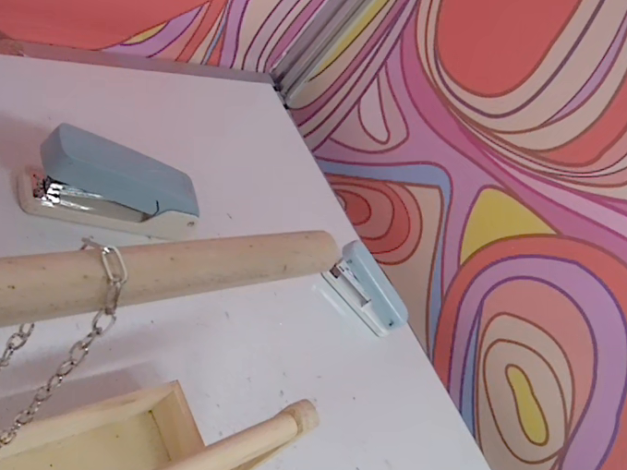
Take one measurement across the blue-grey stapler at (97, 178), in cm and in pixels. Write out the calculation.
Physical size: about 13.4 cm
Endpoints: (41, 167), (196, 198)
Size in pixels = sqrt((196 - 41)^2 + (198 - 167)^2) = 158 px
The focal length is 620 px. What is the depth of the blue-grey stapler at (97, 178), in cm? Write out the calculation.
Depth = focal length * physical size / size in pixels = 620 * 13.4 / 158 = 52.6 cm
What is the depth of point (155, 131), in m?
0.63
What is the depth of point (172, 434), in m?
0.45
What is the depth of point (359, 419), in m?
0.61
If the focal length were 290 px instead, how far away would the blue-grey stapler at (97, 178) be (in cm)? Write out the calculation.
Depth = focal length * physical size / size in pixels = 290 * 13.4 / 158 = 24.6 cm
